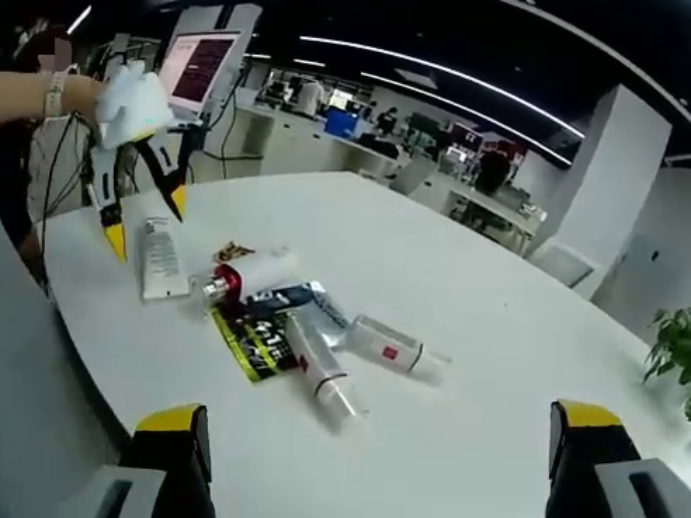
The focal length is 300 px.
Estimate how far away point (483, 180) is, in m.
3.866
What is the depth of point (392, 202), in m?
1.018
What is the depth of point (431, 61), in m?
3.932
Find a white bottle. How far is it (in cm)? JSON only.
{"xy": [372, 340], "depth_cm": 32.3}
